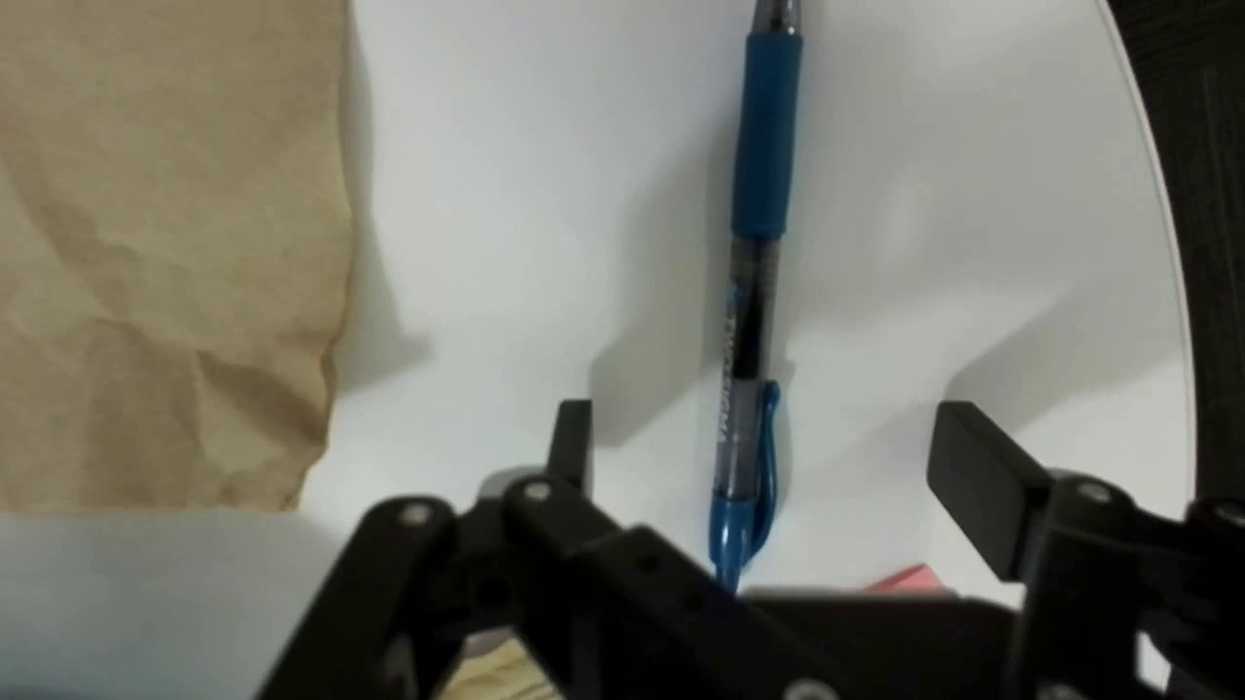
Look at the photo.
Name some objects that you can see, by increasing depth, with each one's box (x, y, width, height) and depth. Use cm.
- brown paper bag: [0, 0, 352, 511], 15.5 cm
- blue pen: [710, 0, 92, 592], 16.0 cm

